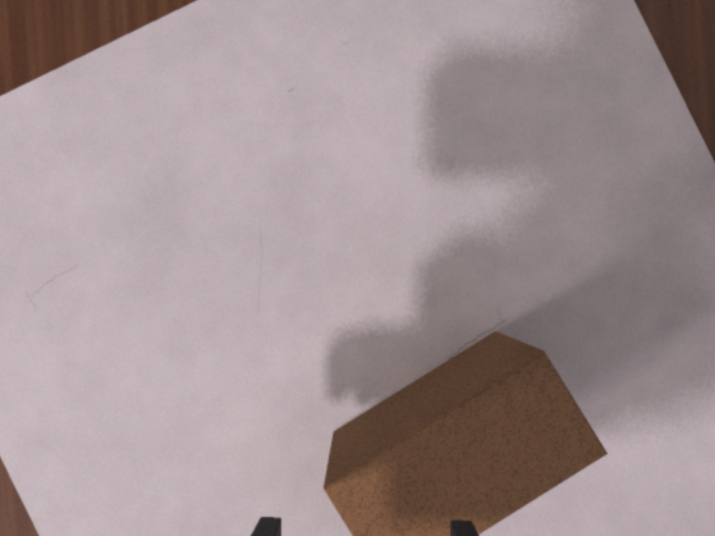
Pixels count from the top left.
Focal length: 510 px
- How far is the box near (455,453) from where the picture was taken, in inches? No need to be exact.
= 7
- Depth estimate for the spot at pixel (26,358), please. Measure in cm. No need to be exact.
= 23
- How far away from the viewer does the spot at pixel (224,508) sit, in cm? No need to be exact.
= 23
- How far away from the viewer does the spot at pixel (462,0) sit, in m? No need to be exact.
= 0.23
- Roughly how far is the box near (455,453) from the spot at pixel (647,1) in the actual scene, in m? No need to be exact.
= 0.22
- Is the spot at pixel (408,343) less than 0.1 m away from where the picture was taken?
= No.
